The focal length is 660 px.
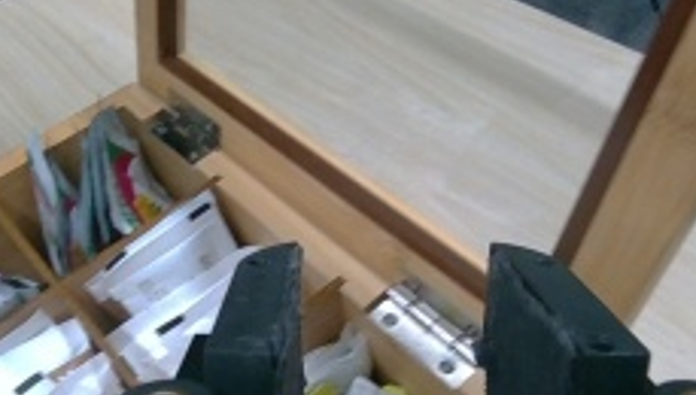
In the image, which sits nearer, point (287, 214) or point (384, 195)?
point (384, 195)

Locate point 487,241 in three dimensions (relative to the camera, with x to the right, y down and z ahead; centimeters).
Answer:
(4.1, 1.3, 19.3)

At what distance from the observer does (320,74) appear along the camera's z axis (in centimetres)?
22.3

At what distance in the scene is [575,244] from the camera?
0.163 meters

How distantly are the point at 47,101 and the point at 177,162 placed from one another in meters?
0.194

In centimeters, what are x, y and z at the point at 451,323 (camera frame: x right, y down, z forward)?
(3.2, 3.9, 20.2)

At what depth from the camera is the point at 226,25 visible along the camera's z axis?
25.1 cm

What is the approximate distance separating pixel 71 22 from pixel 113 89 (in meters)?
0.094

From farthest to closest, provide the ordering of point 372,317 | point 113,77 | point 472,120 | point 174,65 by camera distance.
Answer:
point 113,77, point 174,65, point 372,317, point 472,120

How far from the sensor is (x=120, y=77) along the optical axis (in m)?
0.430

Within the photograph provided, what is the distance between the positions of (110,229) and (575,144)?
0.537ft

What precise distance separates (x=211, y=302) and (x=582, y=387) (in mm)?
175

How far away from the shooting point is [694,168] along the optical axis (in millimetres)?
137

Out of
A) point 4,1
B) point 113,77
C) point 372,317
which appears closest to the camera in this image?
point 372,317

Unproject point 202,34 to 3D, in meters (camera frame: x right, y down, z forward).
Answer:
(-0.057, -0.063, 0.262)

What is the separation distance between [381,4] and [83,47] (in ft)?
1.066

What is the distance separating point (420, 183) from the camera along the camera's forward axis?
0.675 feet

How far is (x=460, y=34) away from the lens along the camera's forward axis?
0.597 feet

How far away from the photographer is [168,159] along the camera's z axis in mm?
279

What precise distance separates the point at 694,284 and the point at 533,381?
0.257 metres

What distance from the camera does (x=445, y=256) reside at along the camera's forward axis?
20.0cm

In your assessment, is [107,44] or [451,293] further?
[107,44]

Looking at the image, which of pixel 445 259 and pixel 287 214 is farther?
pixel 287 214
